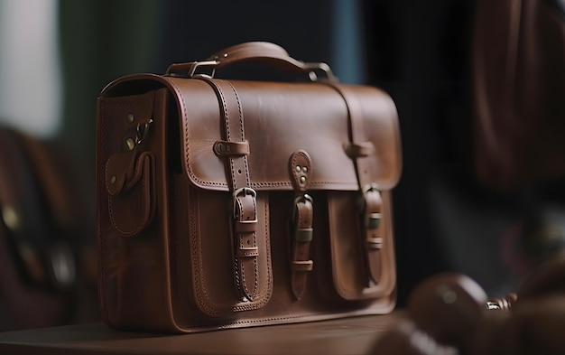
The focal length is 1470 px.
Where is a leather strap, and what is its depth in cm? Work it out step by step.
Position in the image: (239, 190)
Opposite edges: (226, 81), (252, 300)
Size in the image = √((252 - 226)² + (300 - 81)²) = 221 px
Physical size ≈ 27.7 cm
Distance = focal length × physical size / size in the image = 1470 × 27.7 / 221 = 184.2 cm
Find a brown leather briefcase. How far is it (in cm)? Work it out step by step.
Position in the image: (243, 197)
Opposite edges: (99, 208), (397, 181)
Size in the image = √((397 - 99)² + (208 - 181)²) = 299 px
Physical size ≈ 38.1 cm
Distance = focal length × physical size / size in the image = 1470 × 38.1 / 299 = 187.3 cm
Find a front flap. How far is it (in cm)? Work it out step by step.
Position in the image: (281, 131)
Opposite edges: (105, 90), (400, 147)
Size in the image = √((400 - 105)² + (147 - 90)²) = 300 px
Physical size ≈ 39.7 cm
Distance = focal length × physical size / size in the image = 1470 × 39.7 / 300 = 194.5 cm
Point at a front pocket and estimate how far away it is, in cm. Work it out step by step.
Position in the image: (223, 254)
Opposite edges: (213, 191), (236, 311)
Size in the image = √((236 - 213)² + (311 - 191)²) = 122 px
Physical size ≈ 15.1 cm
Distance = focal length × physical size / size in the image = 1470 × 15.1 / 122 = 181.9 cm
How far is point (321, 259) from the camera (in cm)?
197.8
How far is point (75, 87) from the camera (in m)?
2.03
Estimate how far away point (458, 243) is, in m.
2.49
